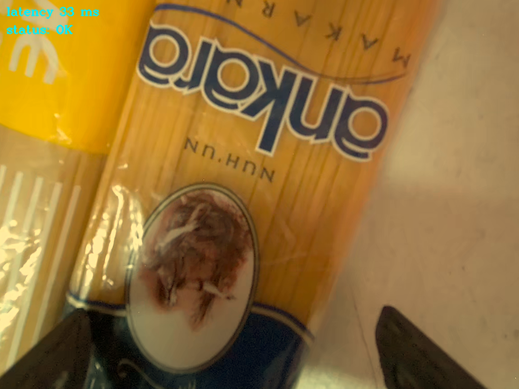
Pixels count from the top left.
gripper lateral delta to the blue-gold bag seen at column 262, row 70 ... 1 cm to the right
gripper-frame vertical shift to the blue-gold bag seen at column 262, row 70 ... 7 cm up
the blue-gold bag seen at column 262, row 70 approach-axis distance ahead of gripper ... 3 cm
